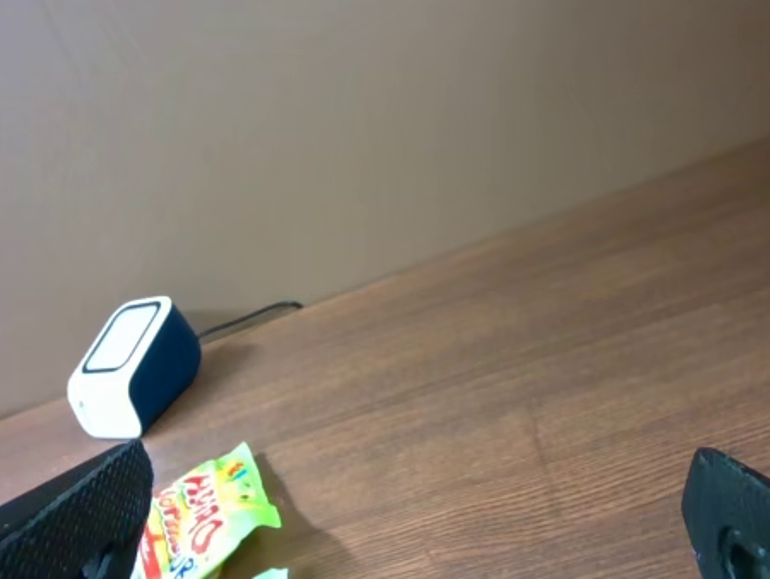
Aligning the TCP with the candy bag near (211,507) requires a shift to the left.
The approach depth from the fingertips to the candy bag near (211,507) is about 17.8 cm.
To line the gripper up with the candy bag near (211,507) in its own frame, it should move 12.9 cm to the left and 20.7 cm down.
